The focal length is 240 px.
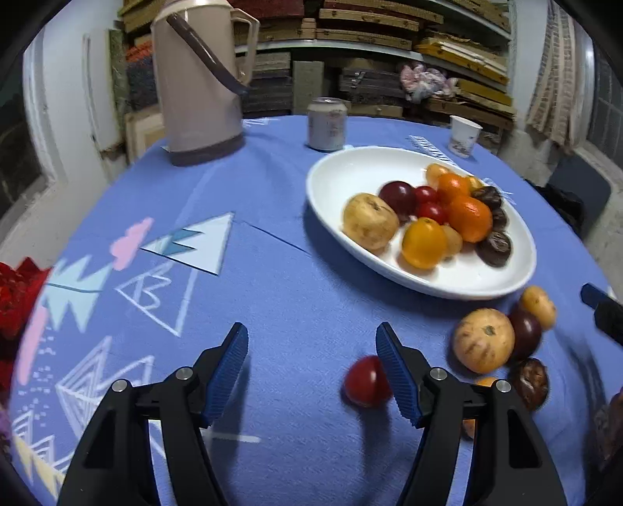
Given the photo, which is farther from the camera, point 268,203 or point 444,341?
point 268,203

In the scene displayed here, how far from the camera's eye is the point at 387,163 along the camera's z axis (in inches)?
11.74

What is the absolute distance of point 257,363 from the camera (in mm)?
140

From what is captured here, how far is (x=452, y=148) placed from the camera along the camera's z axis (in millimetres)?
422

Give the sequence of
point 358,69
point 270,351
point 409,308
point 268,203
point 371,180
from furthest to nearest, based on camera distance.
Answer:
1. point 358,69
2. point 371,180
3. point 268,203
4. point 409,308
5. point 270,351

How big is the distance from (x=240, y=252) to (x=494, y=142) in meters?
1.804

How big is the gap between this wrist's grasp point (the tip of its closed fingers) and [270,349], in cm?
3.7

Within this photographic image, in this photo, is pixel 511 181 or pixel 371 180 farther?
pixel 511 181

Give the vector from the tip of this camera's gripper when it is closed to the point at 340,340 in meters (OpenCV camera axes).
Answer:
(0.019, 0.015, 0.021)

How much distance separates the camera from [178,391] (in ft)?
0.204

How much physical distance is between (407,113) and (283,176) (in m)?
1.327

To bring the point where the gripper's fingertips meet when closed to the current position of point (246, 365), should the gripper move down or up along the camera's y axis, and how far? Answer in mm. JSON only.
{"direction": "down", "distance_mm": 29}

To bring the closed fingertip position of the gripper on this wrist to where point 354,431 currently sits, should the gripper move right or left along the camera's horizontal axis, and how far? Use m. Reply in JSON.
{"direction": "right", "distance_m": 0.024}

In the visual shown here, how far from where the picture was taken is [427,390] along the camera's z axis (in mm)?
69

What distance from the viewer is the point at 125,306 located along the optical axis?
0.535ft

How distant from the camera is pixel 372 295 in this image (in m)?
0.176

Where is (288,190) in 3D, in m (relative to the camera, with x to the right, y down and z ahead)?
(-0.029, -0.090, 0.278)

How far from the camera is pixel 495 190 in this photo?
0.201m

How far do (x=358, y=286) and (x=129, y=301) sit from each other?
200 millimetres

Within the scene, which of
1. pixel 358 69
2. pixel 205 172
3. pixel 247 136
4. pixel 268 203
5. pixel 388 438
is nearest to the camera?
pixel 388 438

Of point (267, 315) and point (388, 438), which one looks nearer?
point (388, 438)

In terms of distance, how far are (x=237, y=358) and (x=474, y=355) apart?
136 mm

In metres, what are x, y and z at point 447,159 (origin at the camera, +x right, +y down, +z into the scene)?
(0.267, -0.209, 0.388)

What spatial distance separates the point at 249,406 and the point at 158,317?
0.103 meters

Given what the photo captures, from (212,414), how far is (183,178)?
1.194ft

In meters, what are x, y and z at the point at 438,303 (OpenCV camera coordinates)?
(0.099, 0.031, 0.169)

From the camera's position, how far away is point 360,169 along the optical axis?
284 millimetres
